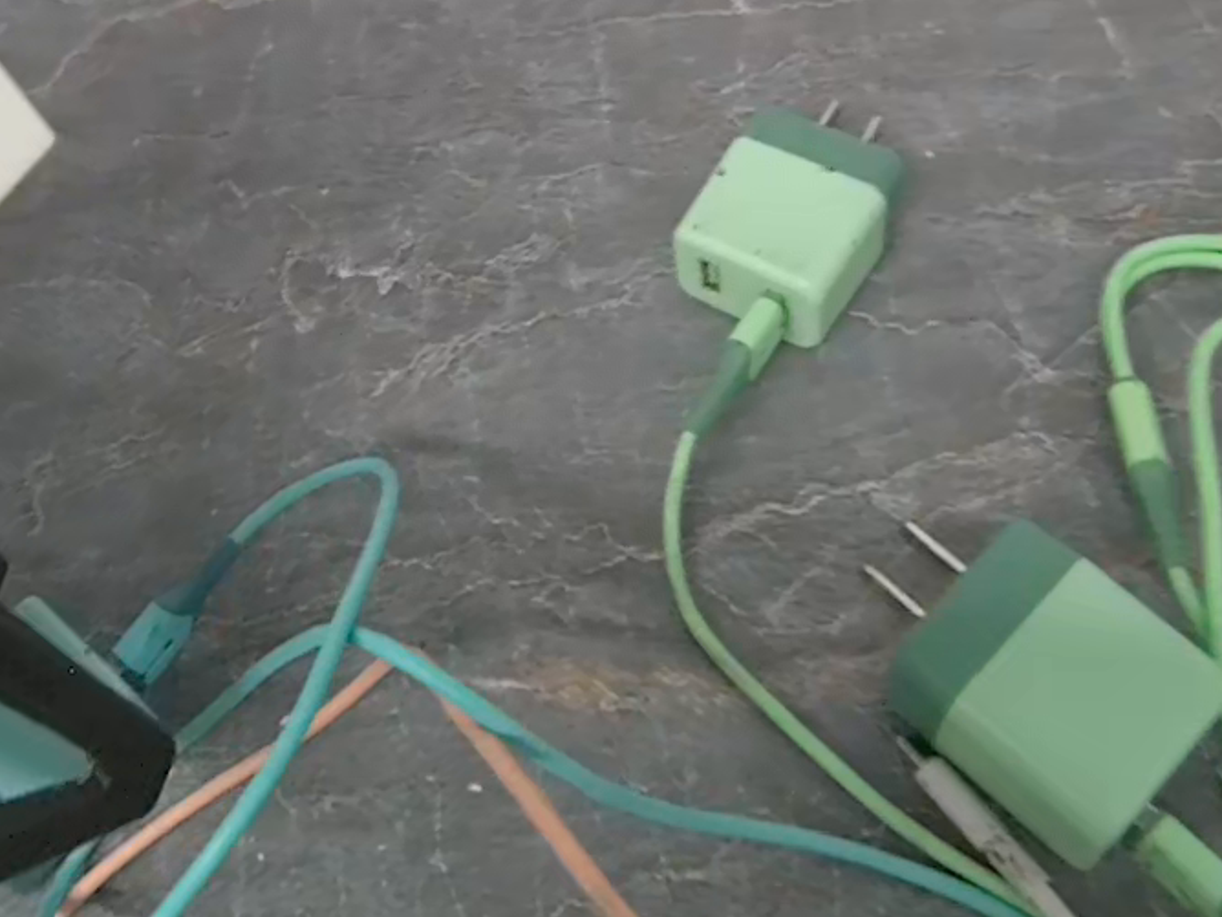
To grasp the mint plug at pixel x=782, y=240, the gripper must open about 4.5 cm.
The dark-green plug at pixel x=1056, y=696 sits 22.4 cm from the camera.
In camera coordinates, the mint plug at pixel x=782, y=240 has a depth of 29.5 cm.
